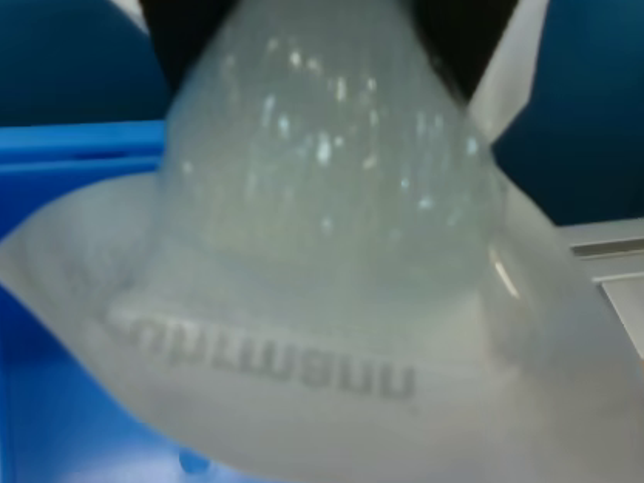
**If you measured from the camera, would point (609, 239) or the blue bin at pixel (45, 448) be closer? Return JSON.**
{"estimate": "blue bin at pixel (45, 448)"}

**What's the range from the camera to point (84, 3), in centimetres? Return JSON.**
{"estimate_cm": 43.5}

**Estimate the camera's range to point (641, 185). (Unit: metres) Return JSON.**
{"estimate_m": 0.693}

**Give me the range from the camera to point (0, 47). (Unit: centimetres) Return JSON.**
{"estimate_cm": 44.1}

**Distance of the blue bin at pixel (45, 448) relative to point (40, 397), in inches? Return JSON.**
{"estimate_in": 0.8}

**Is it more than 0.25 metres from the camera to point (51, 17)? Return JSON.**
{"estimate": true}

